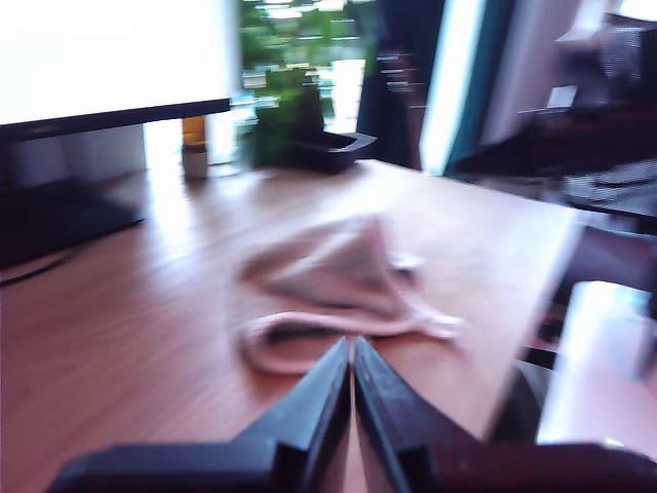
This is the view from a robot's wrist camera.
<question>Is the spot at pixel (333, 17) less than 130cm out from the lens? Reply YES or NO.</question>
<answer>YES</answer>
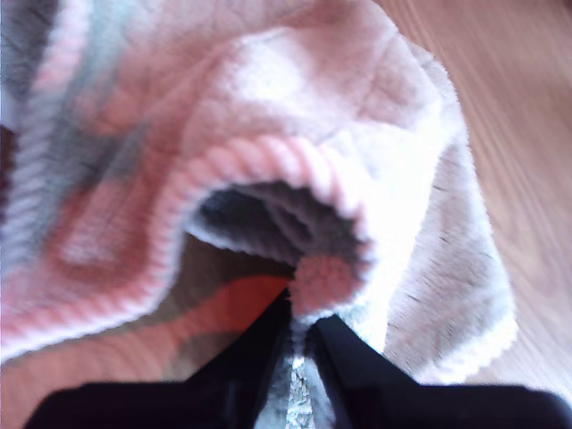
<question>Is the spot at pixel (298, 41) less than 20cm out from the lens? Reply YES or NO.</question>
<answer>YES</answer>
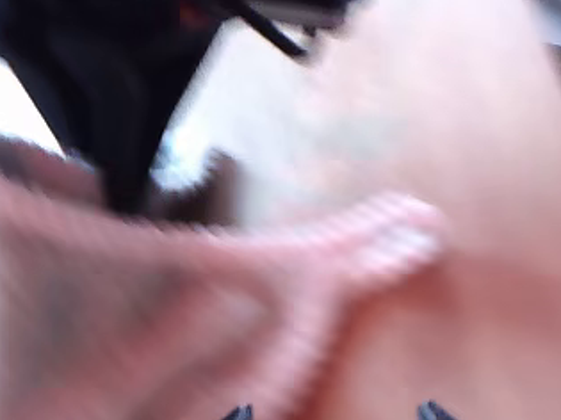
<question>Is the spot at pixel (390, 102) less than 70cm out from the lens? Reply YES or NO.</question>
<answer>YES</answer>
